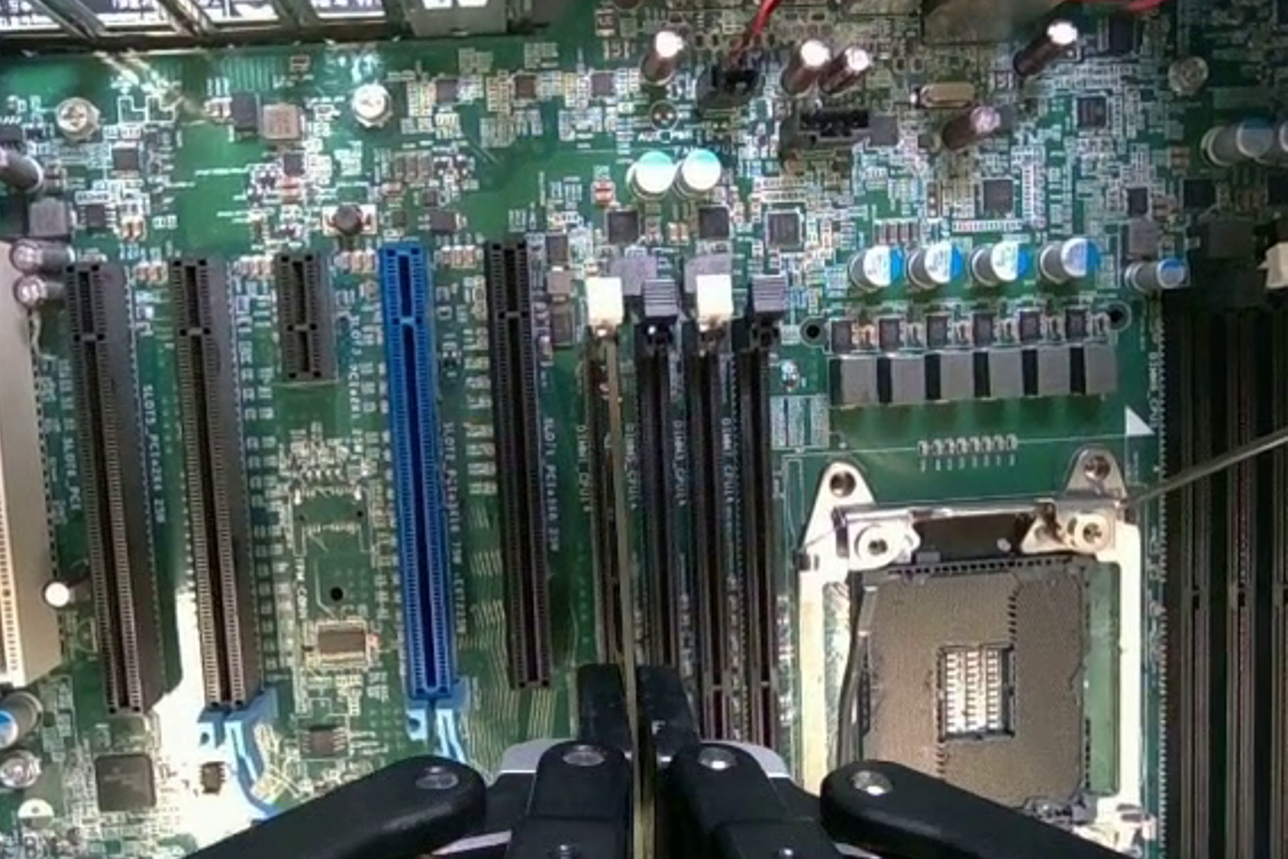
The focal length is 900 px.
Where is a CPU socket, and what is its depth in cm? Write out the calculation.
Pixel: (971, 673)
Edge pixels: (799, 664), (1141, 648)
Size in pixels = sqrt((1141 - 799)^2 + (664 - 648)^2) = 342 px
Physical size: about 7.7 cm
Distance from the camera = focal length * physical size / size in pixels = 900 * 7.7 / 342 = 20.3 cm
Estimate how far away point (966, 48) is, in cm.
18.5
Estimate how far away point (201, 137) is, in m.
0.18
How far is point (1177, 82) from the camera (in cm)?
18.7
